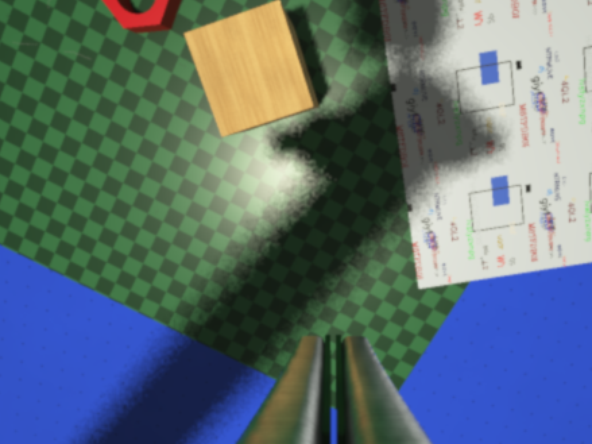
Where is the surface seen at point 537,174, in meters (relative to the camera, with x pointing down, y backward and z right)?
(-0.032, -0.311, 0.164)

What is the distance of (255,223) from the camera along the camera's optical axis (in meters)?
0.34

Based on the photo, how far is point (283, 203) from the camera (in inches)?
13.04

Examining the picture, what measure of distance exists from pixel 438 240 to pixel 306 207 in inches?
3.78

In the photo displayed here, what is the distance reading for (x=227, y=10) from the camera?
1.002 ft

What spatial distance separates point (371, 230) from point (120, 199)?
0.18 meters

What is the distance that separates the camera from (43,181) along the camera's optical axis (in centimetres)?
34.2

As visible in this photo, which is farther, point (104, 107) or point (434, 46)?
point (104, 107)

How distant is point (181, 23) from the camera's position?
0.31 meters

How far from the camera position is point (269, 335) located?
355 millimetres

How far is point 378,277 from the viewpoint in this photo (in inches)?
13.30

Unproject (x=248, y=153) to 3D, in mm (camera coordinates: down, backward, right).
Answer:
(-46, -325, -31)

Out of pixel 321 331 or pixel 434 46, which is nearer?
pixel 434 46

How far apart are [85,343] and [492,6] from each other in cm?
37.0

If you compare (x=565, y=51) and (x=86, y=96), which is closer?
(x=565, y=51)

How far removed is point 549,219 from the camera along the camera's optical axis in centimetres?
31.7

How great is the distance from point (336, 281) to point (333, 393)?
91 mm
